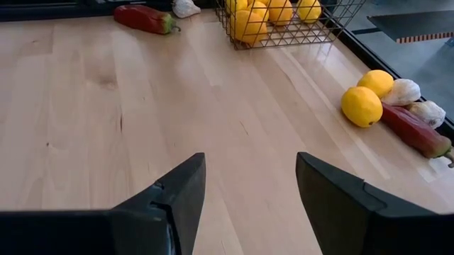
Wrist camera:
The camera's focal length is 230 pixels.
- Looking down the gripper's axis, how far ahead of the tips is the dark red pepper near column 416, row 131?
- 22.1 cm
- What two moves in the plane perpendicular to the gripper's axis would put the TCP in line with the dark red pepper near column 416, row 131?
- 27.4 cm right; 7.1 cm down
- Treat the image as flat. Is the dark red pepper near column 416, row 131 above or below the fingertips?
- above
